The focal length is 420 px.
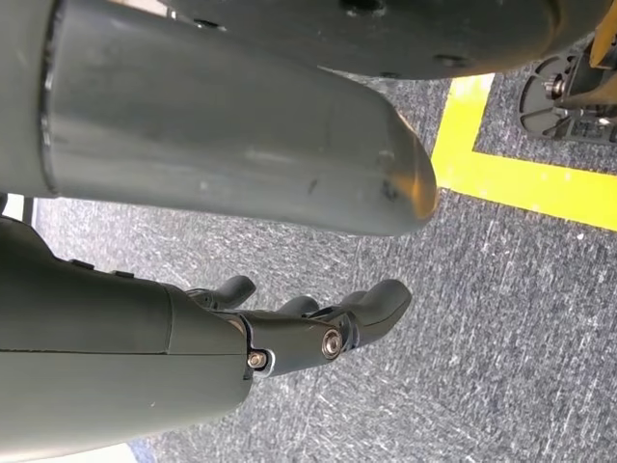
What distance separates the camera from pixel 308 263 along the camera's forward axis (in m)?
0.78

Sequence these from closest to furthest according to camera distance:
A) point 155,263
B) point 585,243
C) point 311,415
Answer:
point 585,243, point 311,415, point 155,263

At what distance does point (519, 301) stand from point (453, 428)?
0.22 metres

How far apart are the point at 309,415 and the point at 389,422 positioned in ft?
0.60

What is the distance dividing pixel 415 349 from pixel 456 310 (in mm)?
95

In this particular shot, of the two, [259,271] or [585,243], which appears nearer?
[585,243]

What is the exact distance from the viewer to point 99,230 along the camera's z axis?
4.714 feet

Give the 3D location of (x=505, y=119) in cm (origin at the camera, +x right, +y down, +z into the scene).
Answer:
(25.4, -14.5, 54.4)

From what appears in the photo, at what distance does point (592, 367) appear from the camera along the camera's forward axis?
491mm

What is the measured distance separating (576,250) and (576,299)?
2.31 inches

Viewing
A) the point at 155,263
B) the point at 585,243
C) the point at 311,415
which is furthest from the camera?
the point at 155,263

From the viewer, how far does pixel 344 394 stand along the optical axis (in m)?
0.74

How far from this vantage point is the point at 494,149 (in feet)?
1.82

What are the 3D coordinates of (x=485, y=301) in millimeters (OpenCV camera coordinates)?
(240, 95, 569)

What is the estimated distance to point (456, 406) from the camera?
60.3cm

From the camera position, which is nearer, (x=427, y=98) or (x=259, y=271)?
(x=427, y=98)

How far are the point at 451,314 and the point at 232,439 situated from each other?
25.38 inches

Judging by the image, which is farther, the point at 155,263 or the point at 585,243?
the point at 155,263

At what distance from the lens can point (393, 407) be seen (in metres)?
0.67

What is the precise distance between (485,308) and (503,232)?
10.5 cm

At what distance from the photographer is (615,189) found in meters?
0.47

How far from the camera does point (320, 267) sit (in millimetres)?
764

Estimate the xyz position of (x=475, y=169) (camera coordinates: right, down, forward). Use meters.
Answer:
(0.227, -0.084, 0.573)
